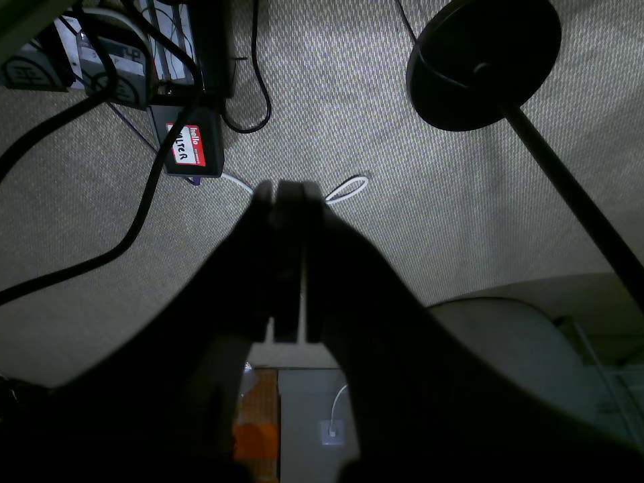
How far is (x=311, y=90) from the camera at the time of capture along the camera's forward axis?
0.576 m

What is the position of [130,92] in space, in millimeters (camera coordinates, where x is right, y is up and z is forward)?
(-285, 221, 525)

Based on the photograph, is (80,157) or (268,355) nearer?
(80,157)

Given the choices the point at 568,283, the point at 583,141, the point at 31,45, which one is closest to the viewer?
the point at 31,45

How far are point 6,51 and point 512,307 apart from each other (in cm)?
120.0

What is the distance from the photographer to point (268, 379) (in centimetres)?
134.7

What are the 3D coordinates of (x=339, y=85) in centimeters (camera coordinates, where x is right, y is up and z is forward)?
(2.6, 24.1, 57.2)

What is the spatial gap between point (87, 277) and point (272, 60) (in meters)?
0.747

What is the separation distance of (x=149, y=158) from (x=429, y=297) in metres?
0.838

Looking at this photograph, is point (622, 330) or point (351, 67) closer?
point (351, 67)

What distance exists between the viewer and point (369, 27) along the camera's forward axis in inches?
20.16

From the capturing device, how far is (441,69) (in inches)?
21.49

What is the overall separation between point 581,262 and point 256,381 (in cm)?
108.4

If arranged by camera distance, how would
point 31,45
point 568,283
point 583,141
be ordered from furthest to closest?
point 568,283 → point 583,141 → point 31,45

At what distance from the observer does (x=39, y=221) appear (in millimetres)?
740

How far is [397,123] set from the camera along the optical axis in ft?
2.080

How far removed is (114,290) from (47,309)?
0.256 m

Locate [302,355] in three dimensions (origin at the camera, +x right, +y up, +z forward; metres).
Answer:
(-0.073, -0.403, 1.293)

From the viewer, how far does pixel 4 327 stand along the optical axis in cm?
107.8

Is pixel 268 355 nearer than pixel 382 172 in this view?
No

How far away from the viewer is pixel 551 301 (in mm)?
1175

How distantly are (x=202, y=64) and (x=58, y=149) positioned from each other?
1.105ft

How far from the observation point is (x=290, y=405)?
50.88 inches
